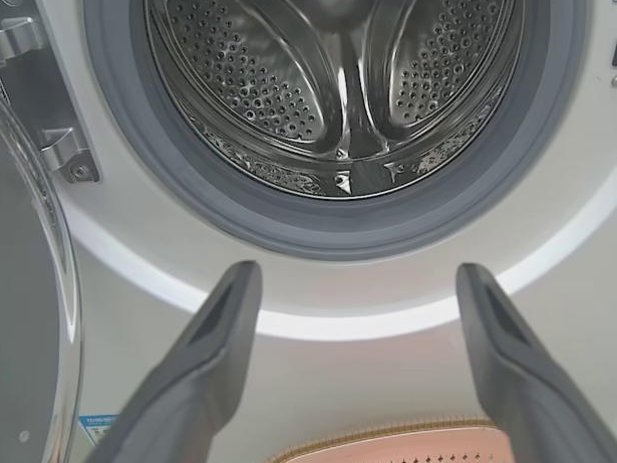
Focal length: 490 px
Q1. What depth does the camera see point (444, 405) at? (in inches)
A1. Somewhere near 19.0 in.

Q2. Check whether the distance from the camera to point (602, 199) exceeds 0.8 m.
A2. No

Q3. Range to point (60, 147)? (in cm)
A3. I'd say 33.2 cm.

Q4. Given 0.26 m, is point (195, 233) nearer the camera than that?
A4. No

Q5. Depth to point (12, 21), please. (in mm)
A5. 298 mm.

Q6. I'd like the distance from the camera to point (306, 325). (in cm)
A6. Close to 43.5 cm.

